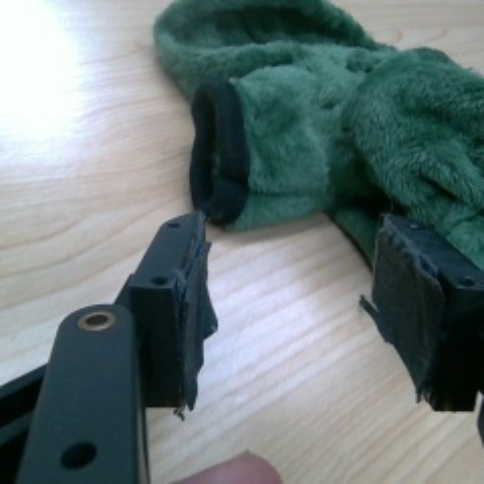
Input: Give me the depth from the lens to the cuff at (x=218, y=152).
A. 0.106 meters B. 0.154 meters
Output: B
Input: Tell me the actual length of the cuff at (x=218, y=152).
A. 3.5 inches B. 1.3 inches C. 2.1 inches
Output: C
